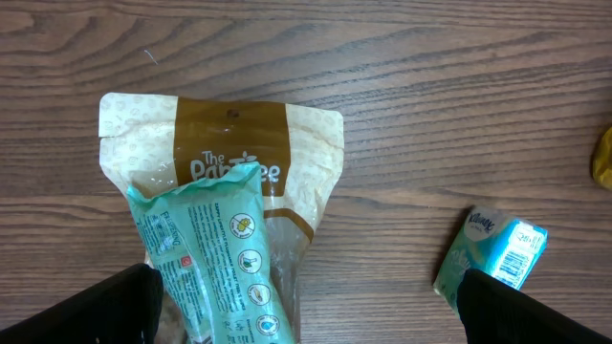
- Shifting the gripper to the camera's left: is that moving closer to the small teal tissue packet at [498, 247]?
- No.
- Going to the green packet at [201, 225] after the small teal tissue packet at [498, 247], would the gripper head right or left?
- Left.
- Of right or left, which half of the picture lacks the green packet at [201, 225]?
- Right.
